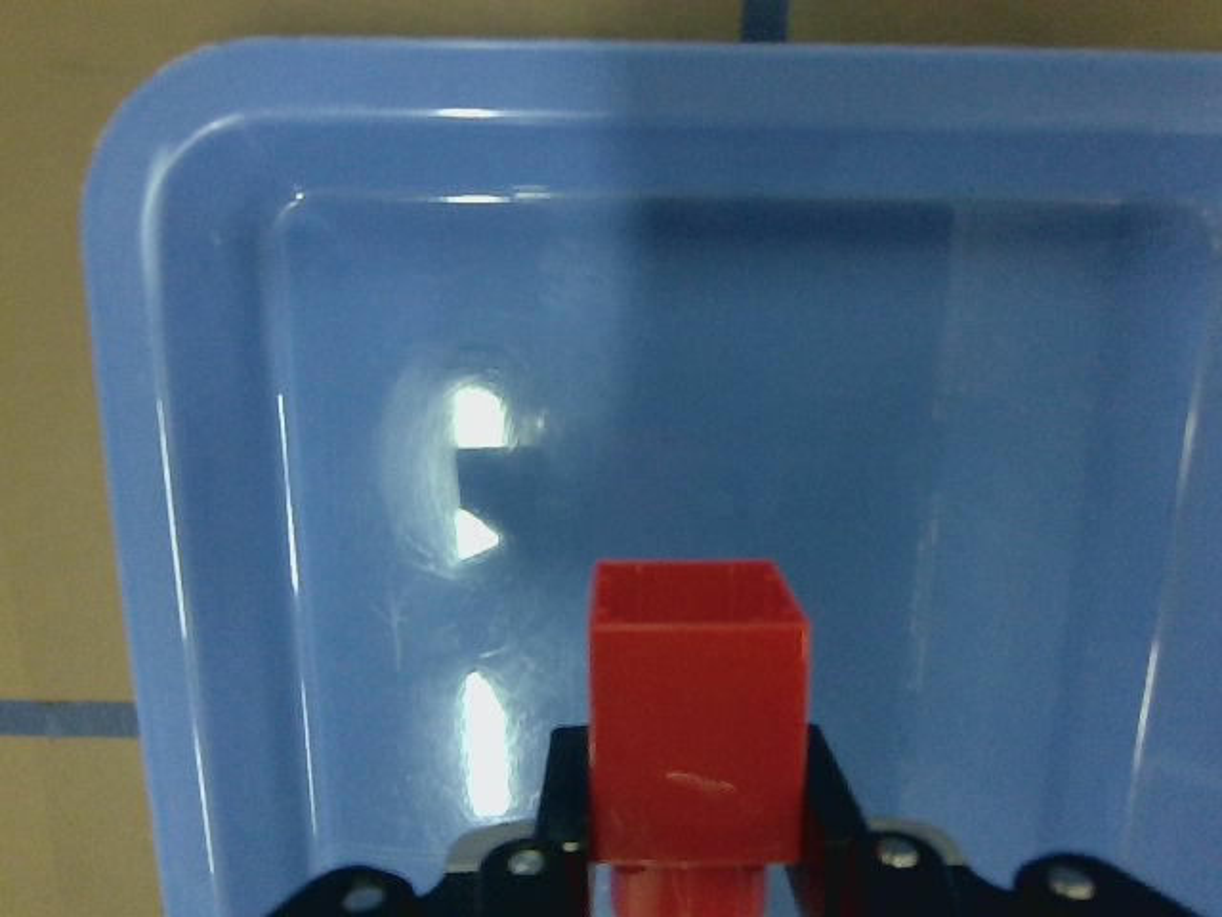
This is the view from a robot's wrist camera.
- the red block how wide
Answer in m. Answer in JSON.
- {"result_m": 0.031}
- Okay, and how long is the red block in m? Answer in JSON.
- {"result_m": 0.046}
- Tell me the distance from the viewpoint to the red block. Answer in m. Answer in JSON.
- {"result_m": 0.125}
